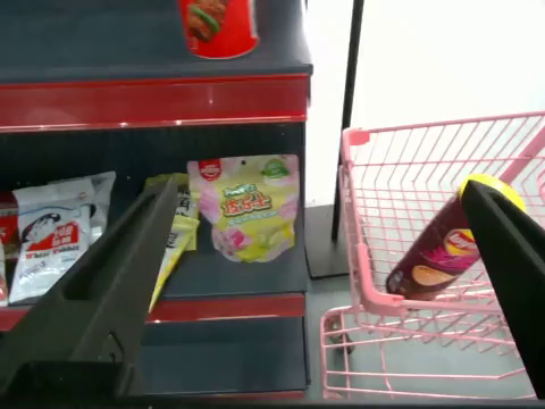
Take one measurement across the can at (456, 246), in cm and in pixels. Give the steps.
True span ≈ 6.8 cm
Endpoints: (430, 221), (474, 263)
Span in the image = √((474 - 430)² + (263 - 221)²) = 61 px
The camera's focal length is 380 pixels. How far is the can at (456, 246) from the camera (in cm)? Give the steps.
Distance from the camera = focal length × true span / span in the image = 380 × 6.8 / 61 = 42.4 cm
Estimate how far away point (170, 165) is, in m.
0.793
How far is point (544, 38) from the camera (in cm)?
238.0
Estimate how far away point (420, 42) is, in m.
2.329
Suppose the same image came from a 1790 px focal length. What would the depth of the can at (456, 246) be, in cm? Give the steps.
Distance from the camera = focal length × true span / span in the image = 1790 × 6.8 / 61 = 199.5 cm
